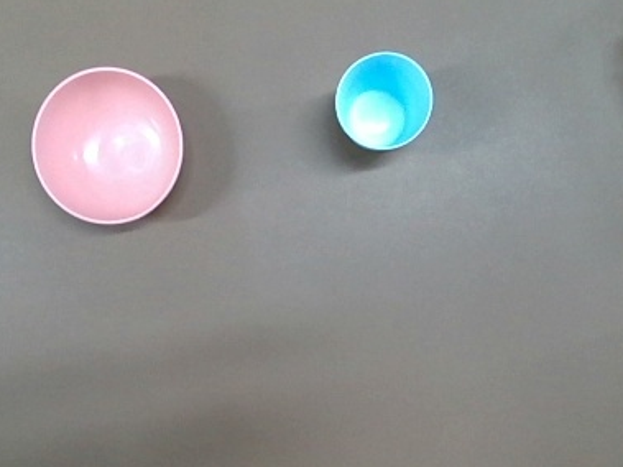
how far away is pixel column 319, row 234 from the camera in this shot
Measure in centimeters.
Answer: Approx. 59.9 cm
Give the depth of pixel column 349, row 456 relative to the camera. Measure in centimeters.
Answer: Approx. 59.7 cm
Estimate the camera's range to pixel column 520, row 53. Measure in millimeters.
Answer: Approx. 594 mm
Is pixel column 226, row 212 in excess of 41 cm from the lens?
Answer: Yes
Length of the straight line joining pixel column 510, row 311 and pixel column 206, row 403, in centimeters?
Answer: Approx. 30.0 cm
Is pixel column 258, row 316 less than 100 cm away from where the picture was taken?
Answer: Yes
